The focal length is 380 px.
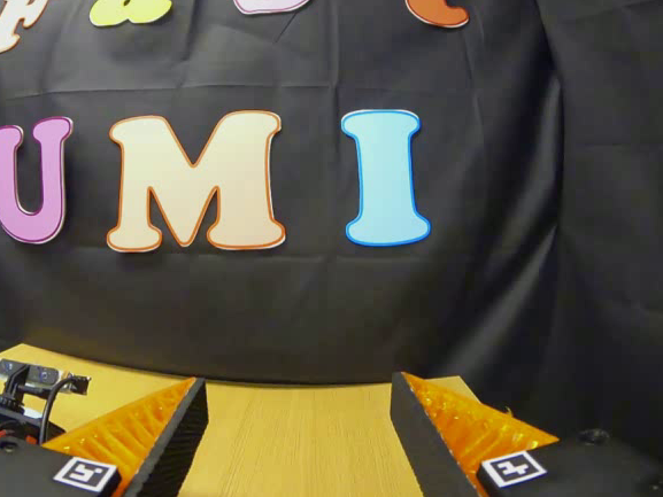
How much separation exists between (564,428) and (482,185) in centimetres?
77.0

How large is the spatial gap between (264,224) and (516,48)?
0.793 m

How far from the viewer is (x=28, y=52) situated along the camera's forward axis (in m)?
0.563

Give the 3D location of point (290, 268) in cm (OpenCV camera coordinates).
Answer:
(-8.0, 4.4, 71.8)

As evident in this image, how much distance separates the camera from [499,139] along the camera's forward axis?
2.408 ft

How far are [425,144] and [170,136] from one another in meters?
0.531

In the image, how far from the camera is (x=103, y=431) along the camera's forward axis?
0.093m

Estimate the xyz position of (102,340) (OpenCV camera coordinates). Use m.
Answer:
(-0.510, 0.251, 0.696)

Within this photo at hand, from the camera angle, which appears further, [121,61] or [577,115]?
[577,115]

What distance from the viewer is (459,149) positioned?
734 mm

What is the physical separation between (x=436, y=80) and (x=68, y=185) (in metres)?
0.847

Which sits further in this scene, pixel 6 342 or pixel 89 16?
pixel 6 342

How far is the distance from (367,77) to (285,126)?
0.719 feet

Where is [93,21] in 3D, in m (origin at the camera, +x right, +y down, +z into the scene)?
(-0.579, -0.628, 0.592)

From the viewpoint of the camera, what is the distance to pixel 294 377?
0.760 metres

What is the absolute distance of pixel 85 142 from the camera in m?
0.621

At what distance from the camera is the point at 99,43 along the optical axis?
603 mm

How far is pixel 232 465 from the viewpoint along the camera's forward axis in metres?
0.478

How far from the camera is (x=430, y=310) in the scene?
0.779 meters

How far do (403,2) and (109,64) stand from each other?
71.8cm
